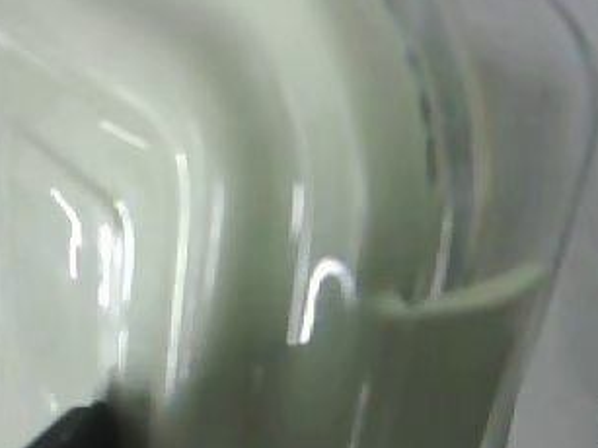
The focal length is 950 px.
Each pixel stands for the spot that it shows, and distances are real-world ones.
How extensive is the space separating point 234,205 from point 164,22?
0.064ft

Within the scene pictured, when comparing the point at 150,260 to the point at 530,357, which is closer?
the point at 150,260

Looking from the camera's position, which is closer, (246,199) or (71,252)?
(246,199)

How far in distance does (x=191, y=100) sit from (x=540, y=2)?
6.2cm

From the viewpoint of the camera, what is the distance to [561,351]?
0.454 feet

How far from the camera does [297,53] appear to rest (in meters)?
0.088

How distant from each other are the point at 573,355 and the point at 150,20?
0.079 meters

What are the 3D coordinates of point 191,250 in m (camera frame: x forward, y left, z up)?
(0.093, 0.010, -0.003)

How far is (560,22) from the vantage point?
129 millimetres

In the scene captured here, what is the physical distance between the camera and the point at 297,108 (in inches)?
3.48

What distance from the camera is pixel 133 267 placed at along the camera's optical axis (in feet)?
0.335

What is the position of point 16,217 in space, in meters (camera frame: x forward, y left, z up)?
(0.123, 0.035, 0.001)

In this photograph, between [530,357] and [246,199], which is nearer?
[246,199]

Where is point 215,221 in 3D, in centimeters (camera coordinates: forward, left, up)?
(9.0, 0.8, 0.0)

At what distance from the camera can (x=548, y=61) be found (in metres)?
0.130

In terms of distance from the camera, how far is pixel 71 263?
114mm

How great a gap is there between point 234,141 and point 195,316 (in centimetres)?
1.8

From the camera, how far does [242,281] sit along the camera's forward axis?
0.301 feet

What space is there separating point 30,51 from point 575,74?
70 millimetres

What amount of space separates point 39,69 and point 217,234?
0.033 m

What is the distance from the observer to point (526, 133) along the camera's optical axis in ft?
0.437
